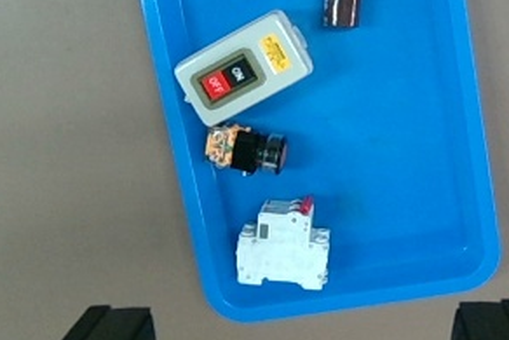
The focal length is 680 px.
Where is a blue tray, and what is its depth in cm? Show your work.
Position in the image: (455, 96)
Edge pixels: (171, 144), (479, 92)
Span in pixels = sqrt((479 - 171)^2 + (144 - 92)^2) = 312 px
Physical span: about 26.3 cm
Distance = focal length * physical span / span in pixels = 680 * 26.3 / 312 = 57.3 cm
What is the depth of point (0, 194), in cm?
62.0
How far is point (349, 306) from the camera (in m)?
0.596
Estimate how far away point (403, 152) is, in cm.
60.3
